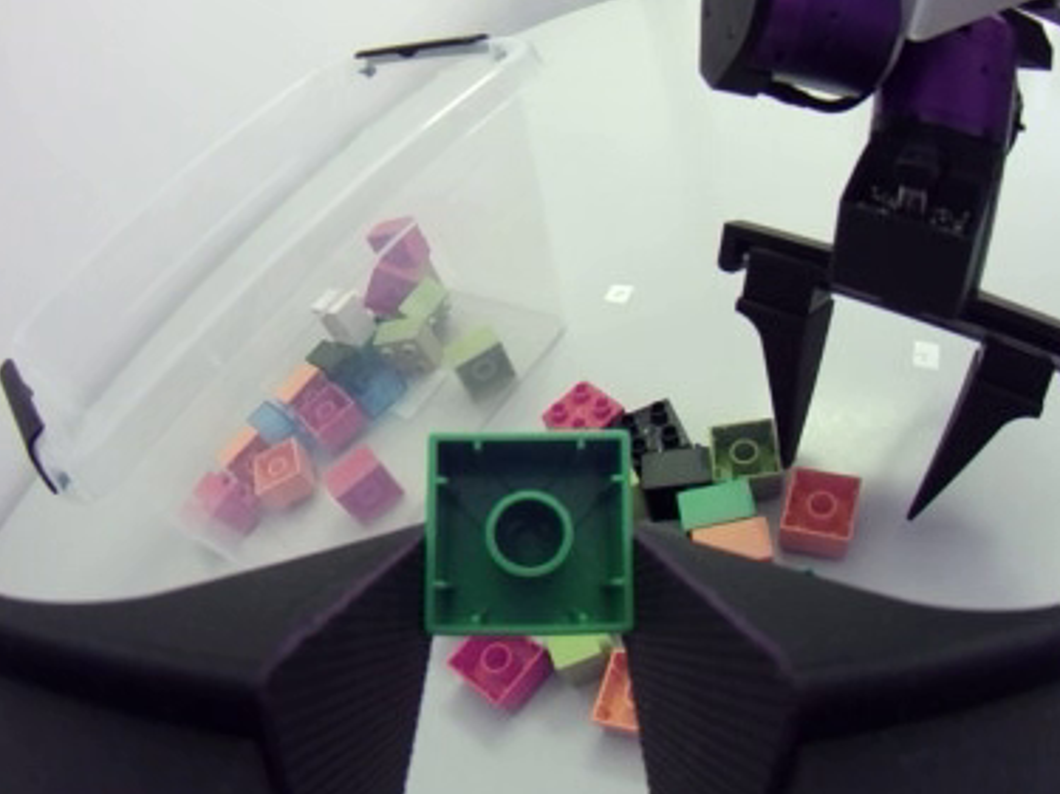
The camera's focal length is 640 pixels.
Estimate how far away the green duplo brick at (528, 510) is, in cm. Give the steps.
Physical size ≈ 3.1 cm
Endpoints: (528, 433), (528, 634)
Size in the image = 634 − 433 = 201 px
Distance from the camera = focal length × physical size / size in the image = 640 × 3.1 / 201 = 9.9 cm
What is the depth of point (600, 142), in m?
0.551
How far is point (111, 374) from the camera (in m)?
0.315
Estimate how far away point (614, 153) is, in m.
0.533
